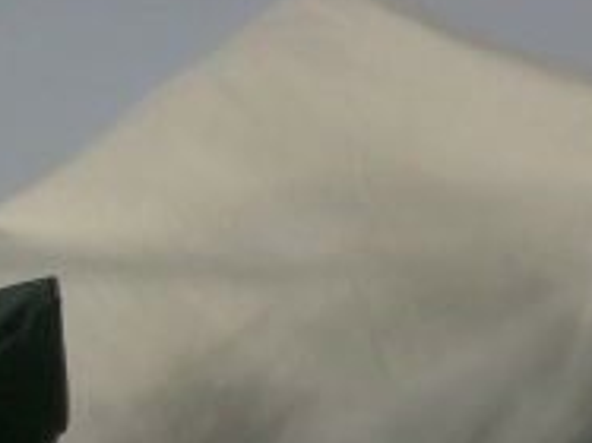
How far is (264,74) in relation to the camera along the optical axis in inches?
9.22

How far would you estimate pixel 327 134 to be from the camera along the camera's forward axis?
0.706 feet

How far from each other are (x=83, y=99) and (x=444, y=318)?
0.469 ft

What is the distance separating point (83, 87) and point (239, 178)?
73 millimetres

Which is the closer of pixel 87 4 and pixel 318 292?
pixel 318 292

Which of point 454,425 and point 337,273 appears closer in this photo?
point 454,425

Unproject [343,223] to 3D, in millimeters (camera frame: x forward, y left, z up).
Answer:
(195, -13, -1)

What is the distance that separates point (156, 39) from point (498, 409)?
0.17 metres

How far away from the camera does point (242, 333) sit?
0.18 m

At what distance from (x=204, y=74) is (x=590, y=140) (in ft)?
0.41

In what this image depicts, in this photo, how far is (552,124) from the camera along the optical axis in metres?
0.21

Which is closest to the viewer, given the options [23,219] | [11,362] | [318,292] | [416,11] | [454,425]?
[11,362]

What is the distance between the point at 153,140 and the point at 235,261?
0.06 meters

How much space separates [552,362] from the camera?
6.53 inches

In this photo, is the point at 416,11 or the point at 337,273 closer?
the point at 337,273

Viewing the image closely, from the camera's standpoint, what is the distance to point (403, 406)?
0.16 meters

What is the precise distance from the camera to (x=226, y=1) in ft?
0.85

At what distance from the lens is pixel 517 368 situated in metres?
0.17

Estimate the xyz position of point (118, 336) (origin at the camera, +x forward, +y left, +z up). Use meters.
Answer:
(0.181, 0.047, -0.031)

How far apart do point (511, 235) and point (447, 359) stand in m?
0.04

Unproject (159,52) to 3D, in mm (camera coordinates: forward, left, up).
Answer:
(247, 48, 59)

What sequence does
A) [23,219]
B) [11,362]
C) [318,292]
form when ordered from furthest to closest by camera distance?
[23,219]
[318,292]
[11,362]

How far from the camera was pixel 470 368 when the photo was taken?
0.17m
